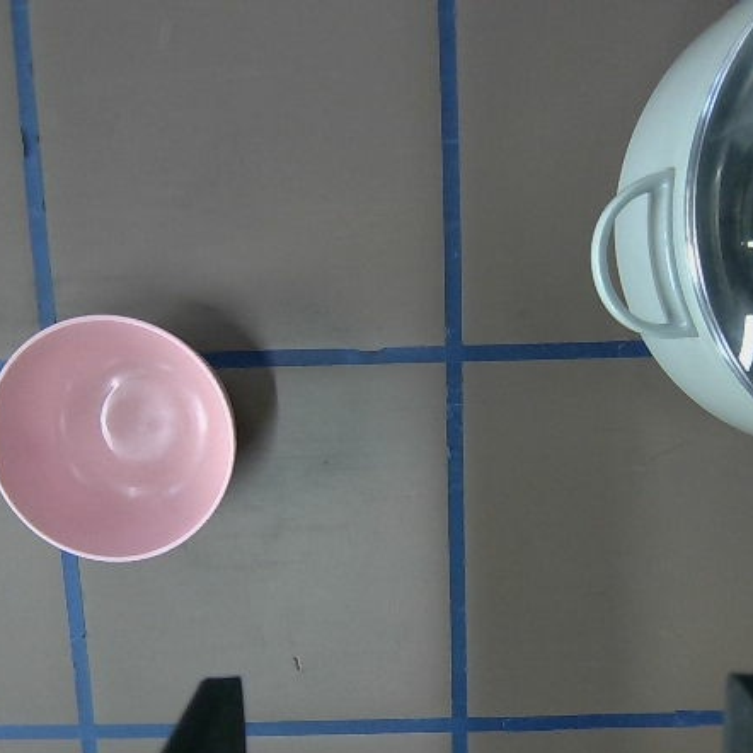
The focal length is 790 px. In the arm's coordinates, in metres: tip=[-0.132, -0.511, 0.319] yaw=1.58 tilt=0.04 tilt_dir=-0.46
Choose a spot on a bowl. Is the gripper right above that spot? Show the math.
Bowl: pixel (109, 418)
Where the gripper would land: (448, 432)
Offset right in the image ≈ -0.202 m
Offset up in the image ≈ 0.011 m
Image right, in the arm's axes = (cos(yaw), sin(yaw)) = (cos(1.58), sin(1.58)) = (-0.009, 1.000)
Image up, in the arm's axes = (-sin(yaw), cos(yaw)) = (-1.000, -0.009)
Move = offset right × image right + offset up × image up = -0.202 × (-0.009, 1.000) + 0.011 × (-1.000, -0.009) = (-0.009, -0.202) m
New position = tip + move = (-0.132, -0.511) + (-0.009, -0.202) = (-0.141, -0.713) m
Length of the move = √((-0.009)² + (-0.202)²) = 0.202 m
Lined up (within 0.02 m)? 0.202 ≥ 0.02, so no
